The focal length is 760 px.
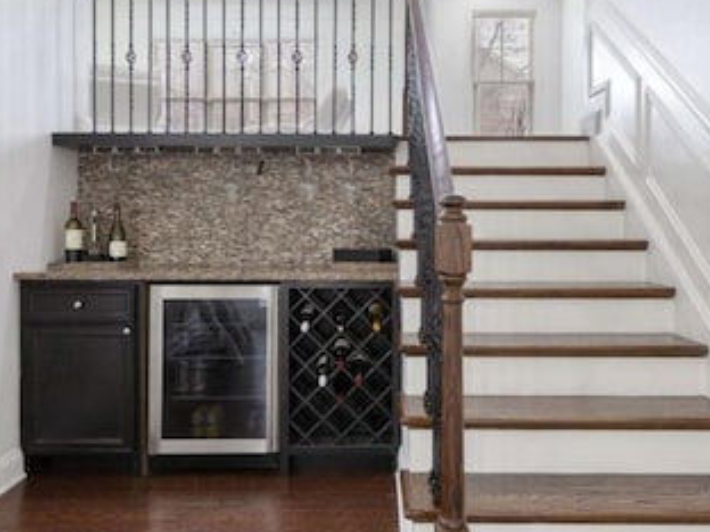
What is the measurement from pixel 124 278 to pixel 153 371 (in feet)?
1.51

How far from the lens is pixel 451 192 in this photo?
187 centimetres

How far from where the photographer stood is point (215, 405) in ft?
12.0

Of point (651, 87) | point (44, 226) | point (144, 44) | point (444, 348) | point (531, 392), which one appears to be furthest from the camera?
point (144, 44)

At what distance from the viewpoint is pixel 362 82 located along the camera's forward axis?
8626 millimetres

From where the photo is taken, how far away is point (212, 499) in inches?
131

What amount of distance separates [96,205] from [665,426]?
314 cm

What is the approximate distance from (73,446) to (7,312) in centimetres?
69

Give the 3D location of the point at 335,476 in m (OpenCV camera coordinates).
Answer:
(-0.09, 0.98, 3.61)

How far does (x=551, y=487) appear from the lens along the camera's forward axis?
7.51 feet

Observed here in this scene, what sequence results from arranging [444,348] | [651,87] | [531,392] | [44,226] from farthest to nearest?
[44,226], [651,87], [531,392], [444,348]

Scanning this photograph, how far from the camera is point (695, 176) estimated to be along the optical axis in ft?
9.24

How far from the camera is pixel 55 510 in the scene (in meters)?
3.20

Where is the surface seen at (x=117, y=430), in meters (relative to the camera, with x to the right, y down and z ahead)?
(-1.11, 0.77, 3.61)

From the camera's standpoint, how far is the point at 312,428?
11.9 ft

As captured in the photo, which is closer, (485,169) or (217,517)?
(217,517)

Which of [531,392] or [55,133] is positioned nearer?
[531,392]

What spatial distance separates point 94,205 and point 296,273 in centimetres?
137

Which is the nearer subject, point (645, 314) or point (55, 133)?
point (645, 314)

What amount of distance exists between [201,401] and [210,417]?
3.4 inches

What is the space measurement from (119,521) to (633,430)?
6.52 ft

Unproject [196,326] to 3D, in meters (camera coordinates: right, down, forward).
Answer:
(-0.75, 0.28, 3.62)

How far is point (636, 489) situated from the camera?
2.26 metres
